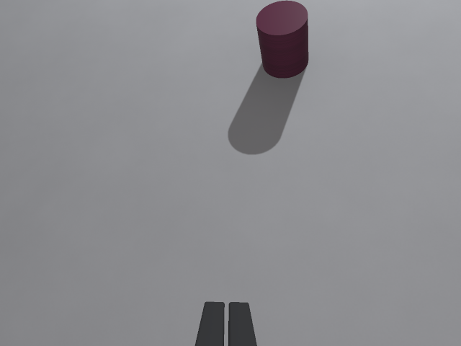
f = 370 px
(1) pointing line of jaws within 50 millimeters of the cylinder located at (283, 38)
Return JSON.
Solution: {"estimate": false}
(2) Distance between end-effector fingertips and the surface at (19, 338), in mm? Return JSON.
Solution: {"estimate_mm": 164}
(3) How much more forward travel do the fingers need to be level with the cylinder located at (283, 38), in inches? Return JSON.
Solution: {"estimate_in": 6.6}
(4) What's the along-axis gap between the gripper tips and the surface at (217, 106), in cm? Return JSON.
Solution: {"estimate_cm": 18.1}
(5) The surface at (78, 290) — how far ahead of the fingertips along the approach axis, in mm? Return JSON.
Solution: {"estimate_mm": 94}
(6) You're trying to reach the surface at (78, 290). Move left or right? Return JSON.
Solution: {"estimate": "left"}
